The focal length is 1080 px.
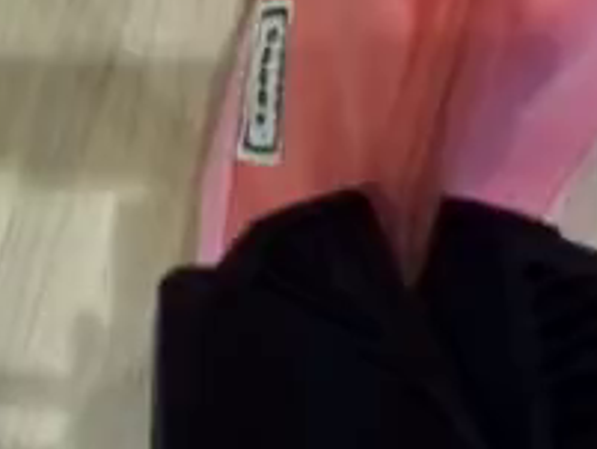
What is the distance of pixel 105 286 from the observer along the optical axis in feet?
0.925

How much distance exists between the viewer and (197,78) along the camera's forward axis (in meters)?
0.284

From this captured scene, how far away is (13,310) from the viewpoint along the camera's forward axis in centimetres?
27.9

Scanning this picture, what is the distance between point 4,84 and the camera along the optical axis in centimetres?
27.7

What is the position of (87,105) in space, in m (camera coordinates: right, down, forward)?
(-0.056, -0.031, 0.280)

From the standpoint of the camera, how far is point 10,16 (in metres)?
0.277

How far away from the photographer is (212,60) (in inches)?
11.21

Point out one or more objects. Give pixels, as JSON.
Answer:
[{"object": "small tag", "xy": [265, 84]}]

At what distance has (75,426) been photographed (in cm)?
28.2

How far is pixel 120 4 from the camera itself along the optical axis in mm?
281

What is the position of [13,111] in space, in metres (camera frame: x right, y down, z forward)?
(-0.075, -0.030, 0.277)
